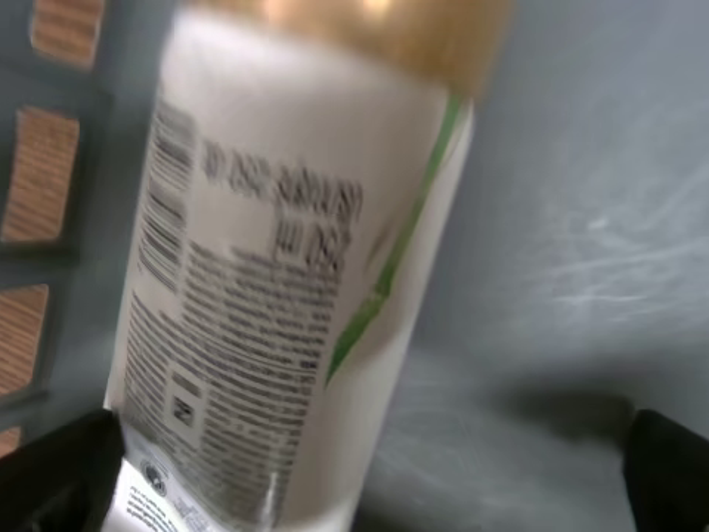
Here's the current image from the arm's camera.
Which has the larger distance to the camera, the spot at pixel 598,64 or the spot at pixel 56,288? The spot at pixel 56,288 is farther.
